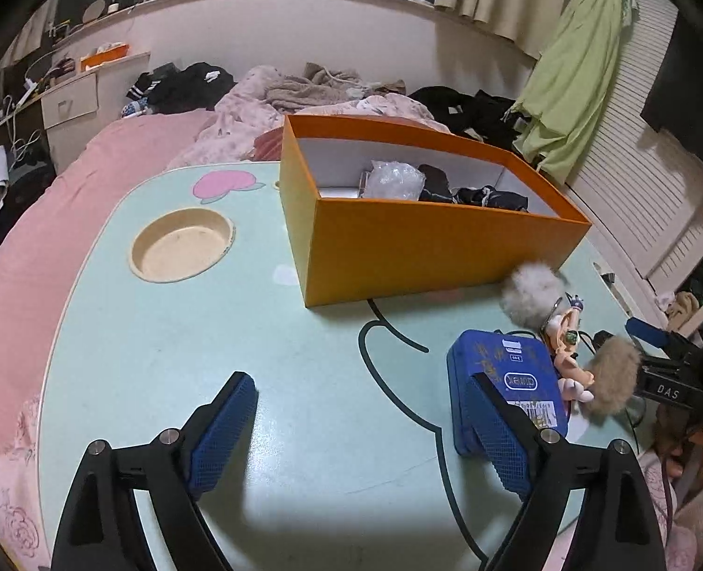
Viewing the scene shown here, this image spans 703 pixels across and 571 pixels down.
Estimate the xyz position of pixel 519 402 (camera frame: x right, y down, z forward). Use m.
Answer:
(0.079, 0.054, 0.110)

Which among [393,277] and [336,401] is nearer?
[336,401]

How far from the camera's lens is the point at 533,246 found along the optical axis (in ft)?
0.558

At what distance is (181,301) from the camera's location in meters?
0.141

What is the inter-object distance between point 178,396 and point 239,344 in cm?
4.1

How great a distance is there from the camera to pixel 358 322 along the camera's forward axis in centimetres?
15.4

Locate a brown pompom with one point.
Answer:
[612,378]

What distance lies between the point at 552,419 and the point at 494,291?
4.29 inches

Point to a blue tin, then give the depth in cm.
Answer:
[509, 383], 11.7 cm

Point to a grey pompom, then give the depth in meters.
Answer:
[532, 294], 0.163 meters

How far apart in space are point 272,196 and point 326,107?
41.2cm

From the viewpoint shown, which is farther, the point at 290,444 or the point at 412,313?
the point at 412,313

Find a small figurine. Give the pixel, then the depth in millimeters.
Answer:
(570, 345), 151 millimeters

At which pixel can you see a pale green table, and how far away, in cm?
(181, 369), 11.6 cm

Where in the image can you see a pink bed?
(41,228)

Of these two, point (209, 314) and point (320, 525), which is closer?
point (320, 525)

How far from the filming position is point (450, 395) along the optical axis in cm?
13.1

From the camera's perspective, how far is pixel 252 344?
0.438 feet

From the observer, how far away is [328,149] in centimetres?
20.9

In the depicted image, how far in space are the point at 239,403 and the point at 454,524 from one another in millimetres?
107

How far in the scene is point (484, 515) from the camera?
0.090 meters

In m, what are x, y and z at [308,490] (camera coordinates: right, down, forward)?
(-0.018, 0.082, 0.093)

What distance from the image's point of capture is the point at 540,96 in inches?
28.48
